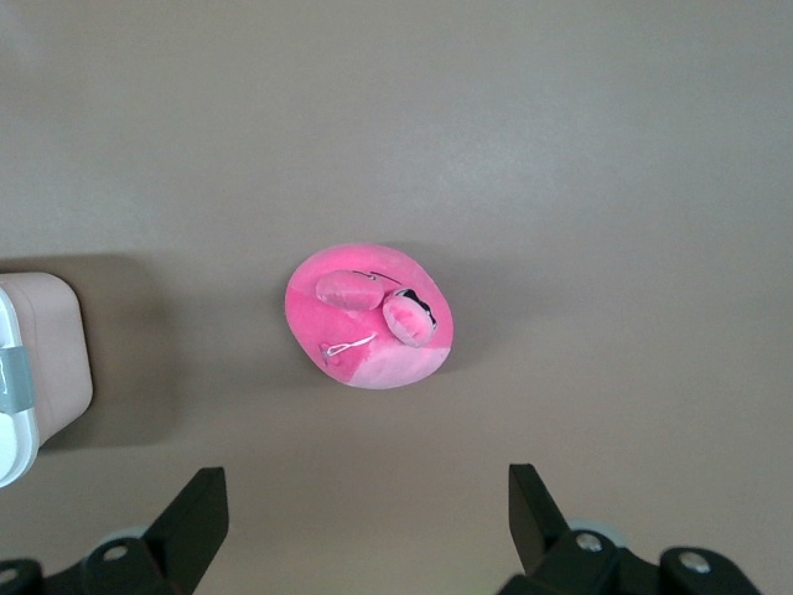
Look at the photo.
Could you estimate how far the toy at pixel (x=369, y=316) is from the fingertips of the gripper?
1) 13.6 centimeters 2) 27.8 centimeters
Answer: 2
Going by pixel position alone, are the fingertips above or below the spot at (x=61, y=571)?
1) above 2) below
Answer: 1
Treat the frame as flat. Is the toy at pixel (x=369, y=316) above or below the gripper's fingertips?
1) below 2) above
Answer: 2
